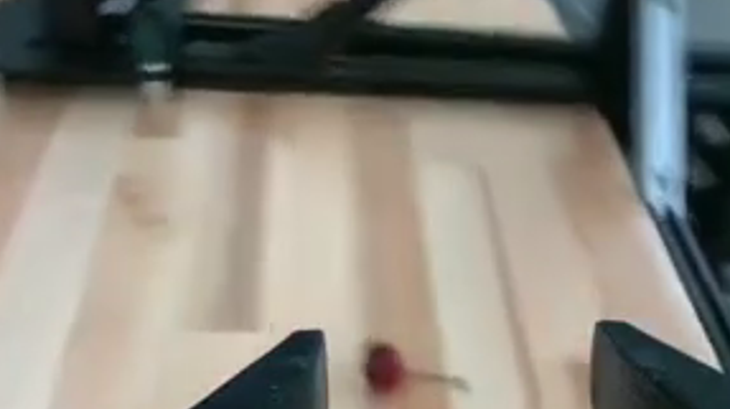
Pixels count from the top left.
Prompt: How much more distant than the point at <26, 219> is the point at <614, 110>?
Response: approx. 0.123 m

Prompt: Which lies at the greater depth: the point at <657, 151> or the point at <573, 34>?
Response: the point at <573, 34>

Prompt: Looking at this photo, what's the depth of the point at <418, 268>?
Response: approx. 0.446 m

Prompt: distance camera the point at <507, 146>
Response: approx. 0.544 m

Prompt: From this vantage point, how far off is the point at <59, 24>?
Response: approx. 0.540 m

